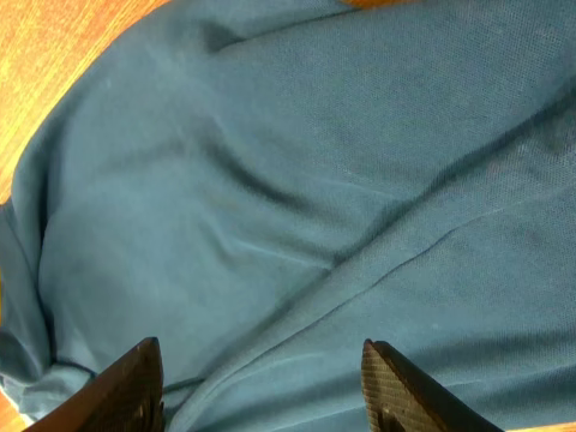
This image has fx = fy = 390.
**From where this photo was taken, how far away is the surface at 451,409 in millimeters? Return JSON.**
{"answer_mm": 63}

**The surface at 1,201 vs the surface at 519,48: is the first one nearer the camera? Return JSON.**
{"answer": false}

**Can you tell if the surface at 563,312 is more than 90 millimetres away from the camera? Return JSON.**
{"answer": true}

